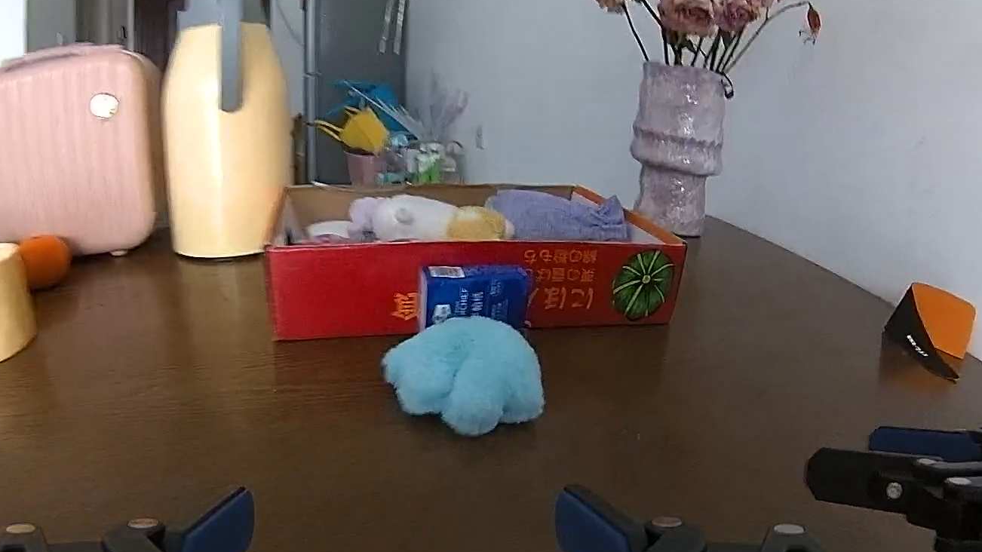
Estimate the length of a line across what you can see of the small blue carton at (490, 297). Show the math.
Actual size: about 7.4 cm
Endpoints: (421, 297), (530, 297)
Size in pixels = 530 - 421 = 109 px
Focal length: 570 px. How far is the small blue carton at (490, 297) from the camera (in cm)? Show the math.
Distance from the camera = focal length * actual size / size in pixels = 570 * 7.4 / 109 = 38.7 cm
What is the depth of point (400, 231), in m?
0.445
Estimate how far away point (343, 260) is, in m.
0.363
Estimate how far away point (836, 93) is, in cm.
55.1
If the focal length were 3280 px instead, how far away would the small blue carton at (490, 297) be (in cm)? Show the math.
Distance from the camera = focal length * actual size / size in pixels = 3280 * 7.4 / 109 = 222.7 cm
